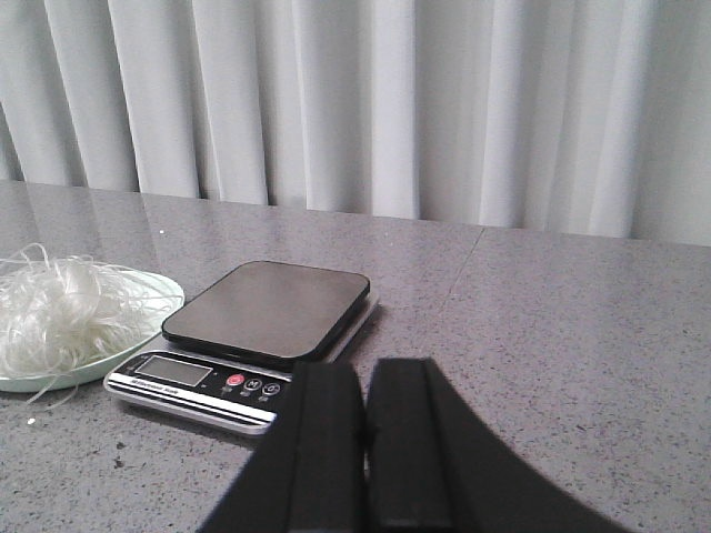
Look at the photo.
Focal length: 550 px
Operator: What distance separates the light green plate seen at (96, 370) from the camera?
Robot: 0.415 meters
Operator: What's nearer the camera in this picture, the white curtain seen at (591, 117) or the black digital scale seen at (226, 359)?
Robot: the black digital scale
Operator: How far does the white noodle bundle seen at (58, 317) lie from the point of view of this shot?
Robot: 0.405 meters
